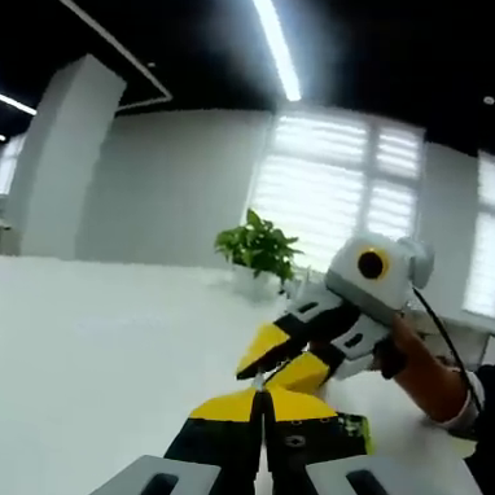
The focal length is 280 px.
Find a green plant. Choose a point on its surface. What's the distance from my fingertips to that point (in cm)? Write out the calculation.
Where the fingertips would meet: at (252, 370), depth ~ 12.4 cm
Green plant: at (258, 246), depth ~ 112.0 cm
Ahead = object depth - fingertip depth = 112.0 - 12.4 = 99.6 cm
Right of the fingertips ~ 0.5 cm
Down from the fingertips ~ -12.2 cm
Distance = sqrt(ahead**2 + right**2 + down**2) = sqrt(99.6**2 + 0.5**2 + (-12.2)**2) = 100.3 cm
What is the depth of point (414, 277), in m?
0.212
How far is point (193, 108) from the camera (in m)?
2.891
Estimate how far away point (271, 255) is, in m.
1.127
